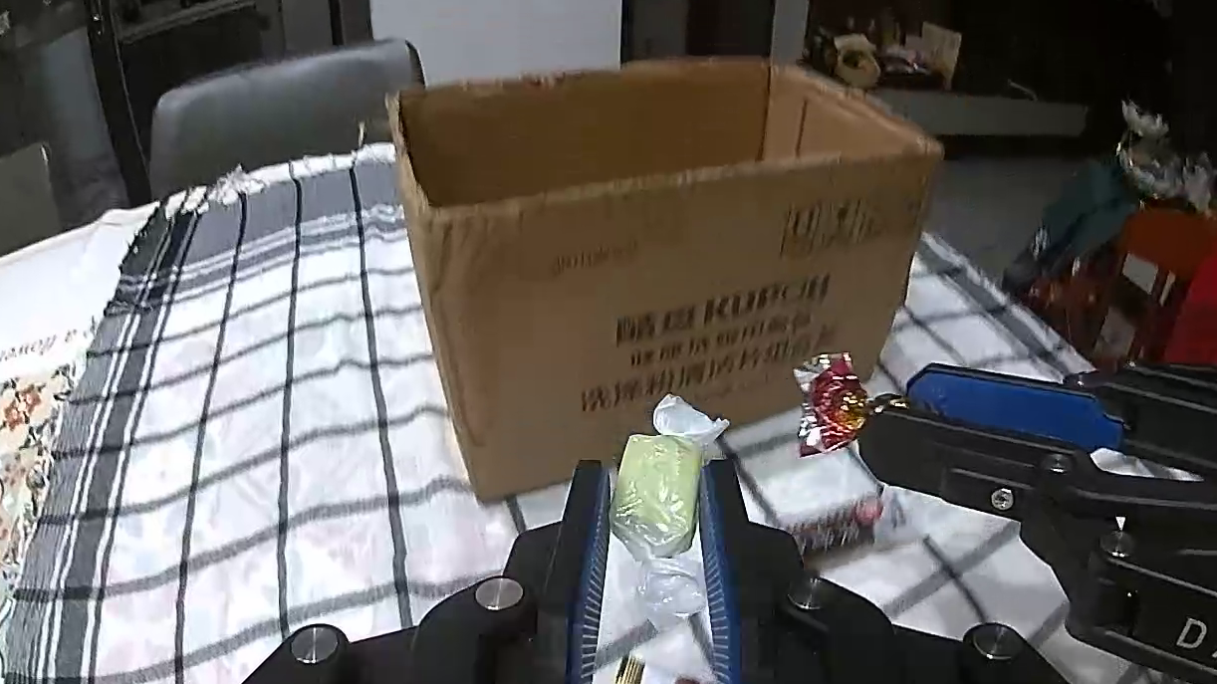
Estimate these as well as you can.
Query: To drag the foil candy at pixel (828, 401) toward the centre of the photo, which way should it be pulled, right or left? Format: JSON
Result: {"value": "left"}
Query: If you stood where the camera is, facing the same way, which way, right or left, would you turn your head to look straight at the foil candy at pixel (828, 401)? Format: JSON
Result: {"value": "right"}
